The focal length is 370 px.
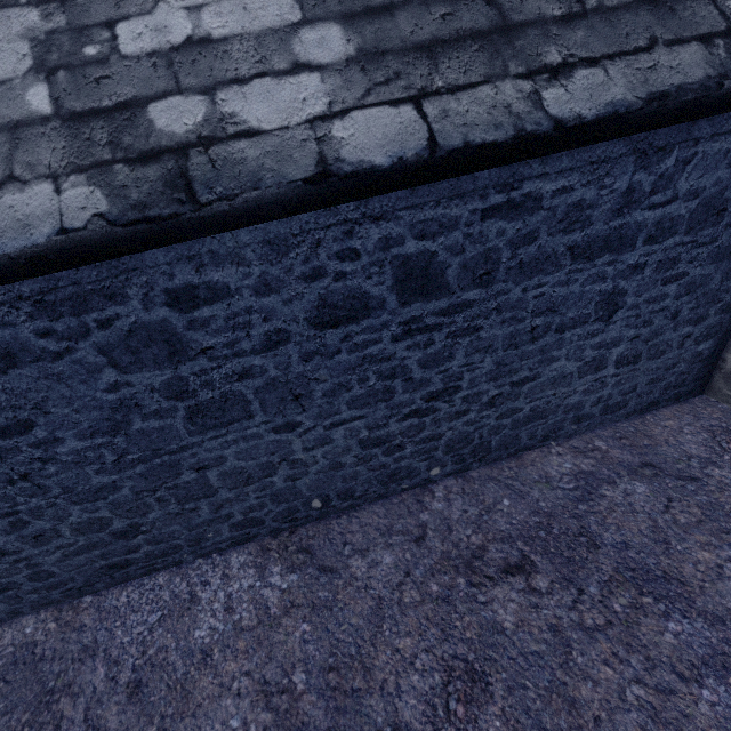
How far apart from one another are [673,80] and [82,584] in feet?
18.3

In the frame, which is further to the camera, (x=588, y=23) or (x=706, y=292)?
(x=706, y=292)

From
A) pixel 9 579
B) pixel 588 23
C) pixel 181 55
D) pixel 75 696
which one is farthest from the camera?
pixel 9 579

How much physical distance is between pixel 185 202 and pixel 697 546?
4.14m

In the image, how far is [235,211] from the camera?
180 centimetres

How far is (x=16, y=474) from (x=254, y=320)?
6.44 feet

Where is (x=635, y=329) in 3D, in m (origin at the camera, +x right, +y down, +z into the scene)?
(2.34, -0.31, 3.17)

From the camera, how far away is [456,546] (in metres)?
3.09

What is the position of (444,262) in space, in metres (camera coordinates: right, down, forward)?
(0.52, -0.68, 2.40)

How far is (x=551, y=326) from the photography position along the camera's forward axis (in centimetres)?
292

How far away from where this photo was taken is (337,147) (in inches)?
72.4

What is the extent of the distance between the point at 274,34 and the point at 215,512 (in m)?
3.36

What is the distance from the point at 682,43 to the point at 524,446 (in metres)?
3.10

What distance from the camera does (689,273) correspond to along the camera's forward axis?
9.75 ft

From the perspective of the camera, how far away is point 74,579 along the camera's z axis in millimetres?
3154

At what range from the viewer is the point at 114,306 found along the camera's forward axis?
2064 millimetres

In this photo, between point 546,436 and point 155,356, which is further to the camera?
point 546,436

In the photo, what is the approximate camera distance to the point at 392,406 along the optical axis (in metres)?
2.96

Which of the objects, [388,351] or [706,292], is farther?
[706,292]

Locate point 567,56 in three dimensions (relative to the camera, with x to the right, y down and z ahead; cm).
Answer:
(113, -174, 205)

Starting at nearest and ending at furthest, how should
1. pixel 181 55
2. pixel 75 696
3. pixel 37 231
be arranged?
1. pixel 37 231
2. pixel 181 55
3. pixel 75 696

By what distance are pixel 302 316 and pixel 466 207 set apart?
1.23 metres

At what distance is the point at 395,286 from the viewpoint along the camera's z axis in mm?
2410
